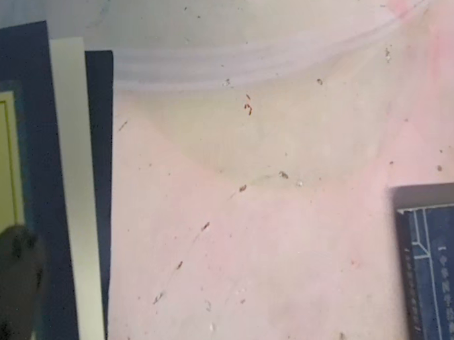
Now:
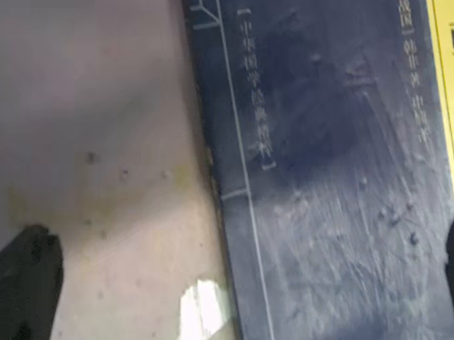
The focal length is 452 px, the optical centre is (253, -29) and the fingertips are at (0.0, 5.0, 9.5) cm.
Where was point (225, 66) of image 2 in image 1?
[432, 288]
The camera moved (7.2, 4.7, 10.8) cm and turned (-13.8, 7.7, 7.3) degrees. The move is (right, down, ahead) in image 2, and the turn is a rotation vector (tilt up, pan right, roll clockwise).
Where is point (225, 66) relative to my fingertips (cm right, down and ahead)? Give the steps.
Match in image 1: (432, 288)
Lens distortion: small
Without the rotation = (432, 288) rotated by (13.8, -7.7, -7.3) degrees = (375, 121)
Disparity in x = 375 - 225 = 150 px
Pixels from centre = 375 - 253 = 122 px
Depth = (focal length * move right - pixels from centre * move ahead) / disparity = (452 * 7.2 - 122 * 10.8) / 150 = (3254.4 - 1317.6) / 150 = 1936.8 / 150 = 12.9 cm
Right of the camera = (x - centre x) * depth / focal length = (225 - 253) * 12.9 / 452 = -0.8 cm
Down from the camera = (y - centre y) * depth / focal length = (66 - (-29)) * 12.9 / 452 = 2.7 cm
From the fingertips = (right, down, depth) - fingertips = (-0.8, 2.7, 12.9) - (0.0, 5.0, 9.5) = (-0.8, -2.3, 3.4) cm
Between the fingers? no
